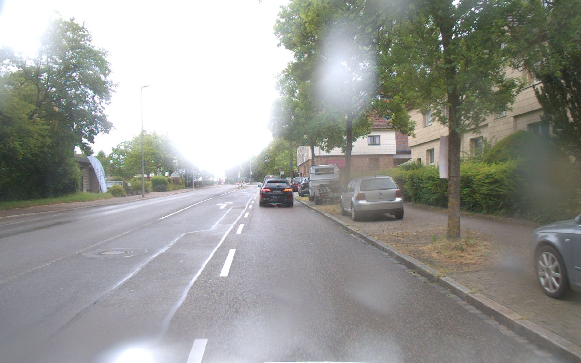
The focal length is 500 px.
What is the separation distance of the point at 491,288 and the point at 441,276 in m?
1.01

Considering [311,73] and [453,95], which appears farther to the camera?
[311,73]

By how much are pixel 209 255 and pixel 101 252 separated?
7.73 feet

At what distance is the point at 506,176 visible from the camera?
45.8 feet

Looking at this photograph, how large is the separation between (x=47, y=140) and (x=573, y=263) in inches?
1194

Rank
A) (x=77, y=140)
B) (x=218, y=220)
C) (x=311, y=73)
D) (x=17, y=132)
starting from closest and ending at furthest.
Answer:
(x=218, y=220) → (x=311, y=73) → (x=17, y=132) → (x=77, y=140)

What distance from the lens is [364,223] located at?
15797 millimetres

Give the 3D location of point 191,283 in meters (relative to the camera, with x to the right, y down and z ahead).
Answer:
(-1.42, 1.40, 7.20)

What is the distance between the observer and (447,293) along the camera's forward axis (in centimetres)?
672

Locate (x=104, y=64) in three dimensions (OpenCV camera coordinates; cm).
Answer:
(-1314, -789, 3510)

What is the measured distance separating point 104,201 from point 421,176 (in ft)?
93.3

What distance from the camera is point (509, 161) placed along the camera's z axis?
14049 mm

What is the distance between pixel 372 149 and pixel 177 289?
53667 mm

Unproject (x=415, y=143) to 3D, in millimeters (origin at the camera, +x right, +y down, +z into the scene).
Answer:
(9528, -2730, 37626)

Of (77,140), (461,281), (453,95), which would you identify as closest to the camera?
(461,281)

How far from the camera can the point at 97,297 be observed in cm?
636

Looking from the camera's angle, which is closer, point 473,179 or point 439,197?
point 473,179

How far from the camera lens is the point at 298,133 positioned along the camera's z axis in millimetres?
32958

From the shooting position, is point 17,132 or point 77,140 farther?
point 77,140

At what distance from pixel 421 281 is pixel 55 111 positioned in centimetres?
3290

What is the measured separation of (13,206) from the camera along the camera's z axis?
3115 centimetres

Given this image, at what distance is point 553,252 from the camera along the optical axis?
20.0 ft

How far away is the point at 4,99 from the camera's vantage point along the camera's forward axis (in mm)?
27100
